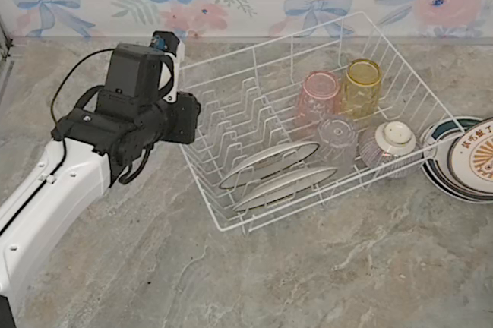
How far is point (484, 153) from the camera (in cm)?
97.5
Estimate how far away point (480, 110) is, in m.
1.126
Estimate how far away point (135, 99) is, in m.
0.636
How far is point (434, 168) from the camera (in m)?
1.009
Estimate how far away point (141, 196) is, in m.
0.997
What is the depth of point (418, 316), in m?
0.867
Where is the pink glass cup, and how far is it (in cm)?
(318, 108), 103.2 cm
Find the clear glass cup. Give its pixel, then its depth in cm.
(332, 146), 93.2 cm
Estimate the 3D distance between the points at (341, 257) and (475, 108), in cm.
43.3
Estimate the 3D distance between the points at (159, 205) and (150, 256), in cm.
9.4
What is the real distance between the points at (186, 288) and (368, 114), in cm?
46.3
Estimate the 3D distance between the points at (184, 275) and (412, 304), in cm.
35.9
